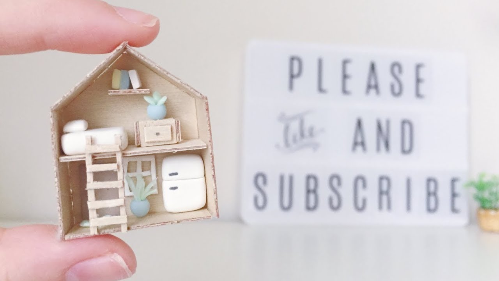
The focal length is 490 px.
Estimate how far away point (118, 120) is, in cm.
13.1
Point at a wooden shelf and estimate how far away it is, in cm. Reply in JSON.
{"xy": [144, 150], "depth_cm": 12.1}
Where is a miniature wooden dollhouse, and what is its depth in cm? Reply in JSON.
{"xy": [117, 159], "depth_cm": 12.0}
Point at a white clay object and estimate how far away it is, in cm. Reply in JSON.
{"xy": [97, 138], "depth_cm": 12.0}
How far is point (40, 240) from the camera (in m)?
0.12
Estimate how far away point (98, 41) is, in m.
0.12
